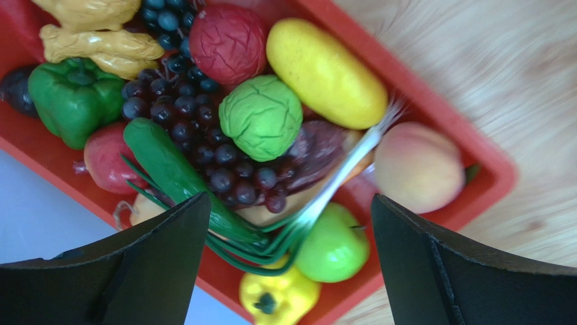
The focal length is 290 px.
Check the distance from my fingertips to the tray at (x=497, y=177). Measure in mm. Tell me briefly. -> 170 mm, roughly.
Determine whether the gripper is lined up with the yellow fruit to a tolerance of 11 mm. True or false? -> False.
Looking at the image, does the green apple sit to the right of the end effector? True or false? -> True.
